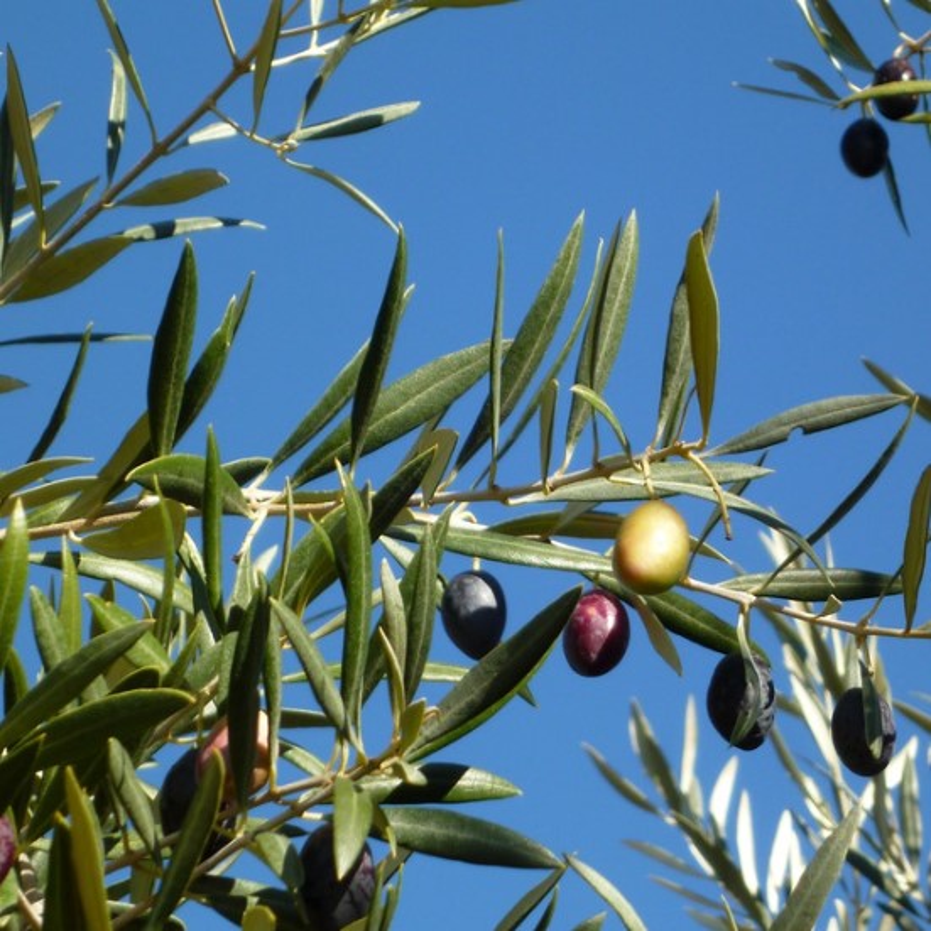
1. Please compare the green leaf at (357, 600) and pixel (482, 626) and say which is nearer to the camera.
The green leaf at (357, 600).
2. depth from camera for the dark ripening olive at (183, 798)
A rough figure will do.
58 cm.
3. What distance separates pixel (244, 696) from the camera? A rough figure will do.
56 cm.
4. I'd like the distance from the camera to pixel (255, 683). A rough figure will do.
56 cm.
5. Give me the range from the camera to pixel (499, 666). A rough figure will do.
58 cm.
